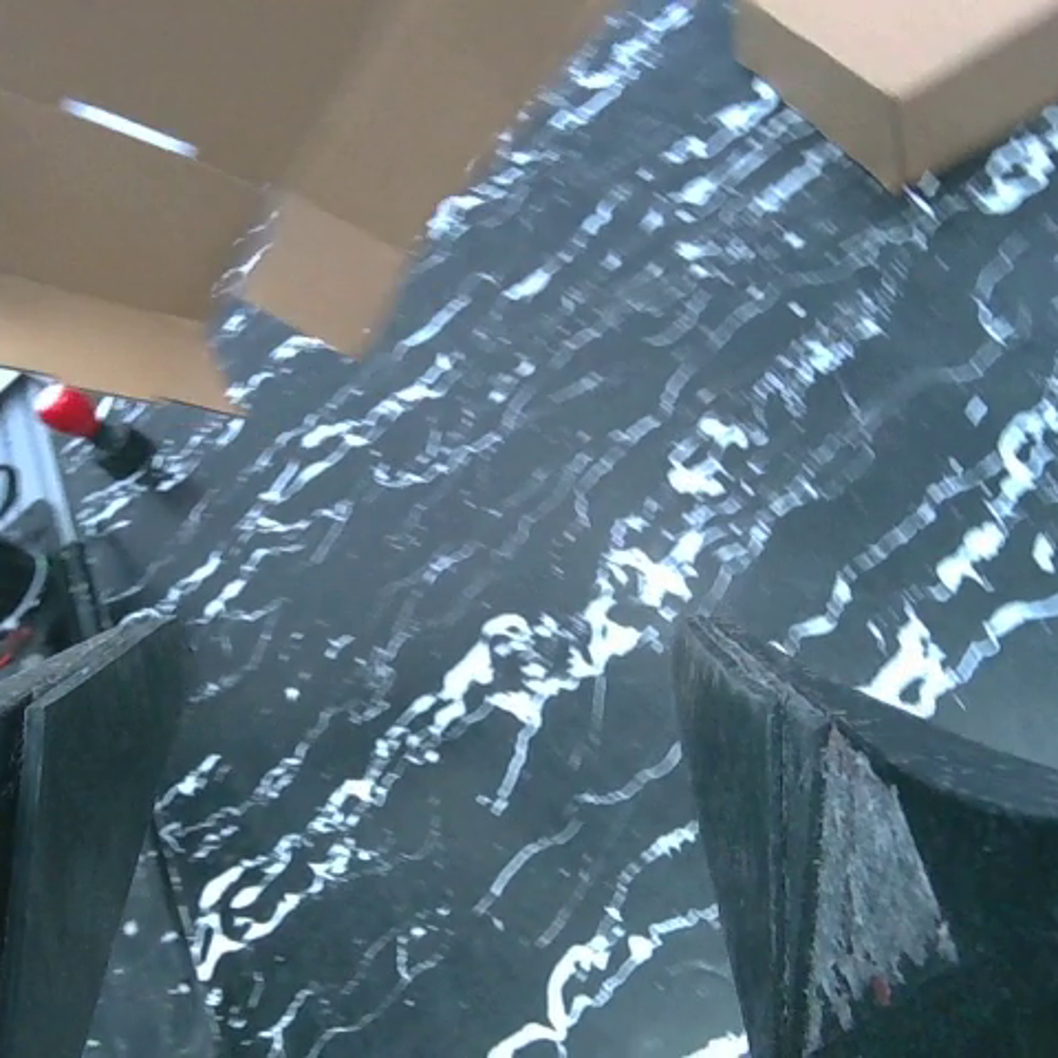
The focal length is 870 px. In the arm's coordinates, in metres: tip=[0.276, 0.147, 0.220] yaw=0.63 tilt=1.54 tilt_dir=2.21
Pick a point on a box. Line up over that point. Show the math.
Box: pixel (915, 82)
Where the gripper would land: (737, 910)
Offset right in the image ≈ 0.164 m
Offset up in the image ≈ 0.313 m
Image right, in the arm's axes = (cos(yaw), sin(yaw)) = (cos(0.63), sin(0.63)) = (0.808, 0.589)
Image up, in the arm's axes = (-sin(yaw), cos(yaw)) = (-0.589, 0.808)
Move = offset right × image right + offset up × image up = 0.164 × (0.808, 0.589) + 0.313 × (-0.589, 0.808) = (-0.052, 0.350) m
New position = tip + move = (0.276, 0.147) + (-0.052, 0.350) = (0.224, 0.497) m
Distance to move = √((-0.052)² + 0.350²) = 0.354 m
Lined up before moving (within 0.02 m)? 0.354 ≥ 0.02, so no
